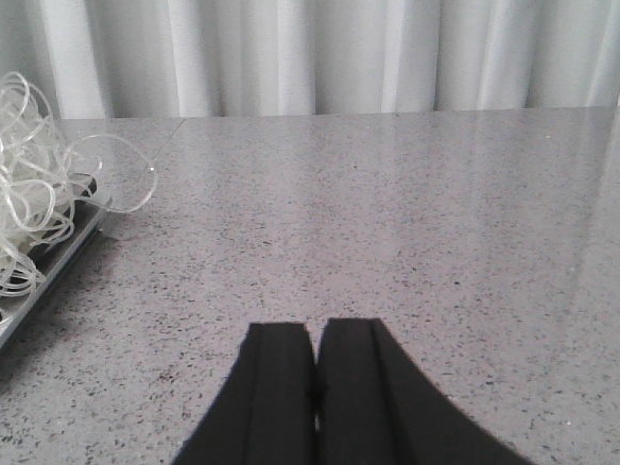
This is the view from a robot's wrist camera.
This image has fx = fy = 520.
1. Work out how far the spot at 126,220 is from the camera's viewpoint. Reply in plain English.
Estimated at 39.5 cm.
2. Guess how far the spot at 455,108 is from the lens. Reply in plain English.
Its depth is about 69.4 cm.
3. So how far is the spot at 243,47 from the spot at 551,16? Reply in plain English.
Estimated: 38.8 cm.
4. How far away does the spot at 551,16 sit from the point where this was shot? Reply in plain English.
Roughly 65.5 cm from the viewpoint.
